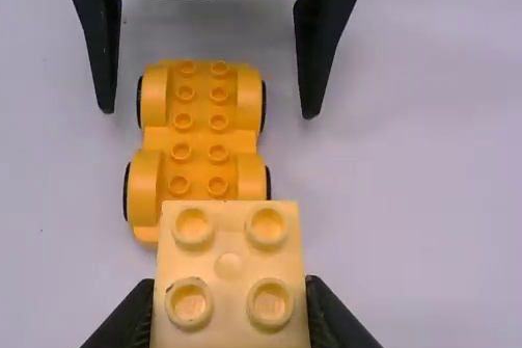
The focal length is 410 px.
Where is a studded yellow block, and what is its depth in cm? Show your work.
Position in the image: (228, 322)
Endpoints: (154, 298), (304, 298)
Apparent span = 304 - 154 = 150 px
Physical span ≈ 3.2 cm
Depth = focal length * physical span / apparent span = 410 * 3.2 / 150 = 8.7 cm
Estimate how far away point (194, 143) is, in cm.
18.4
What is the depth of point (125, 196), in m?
0.171
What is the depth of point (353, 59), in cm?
24.4
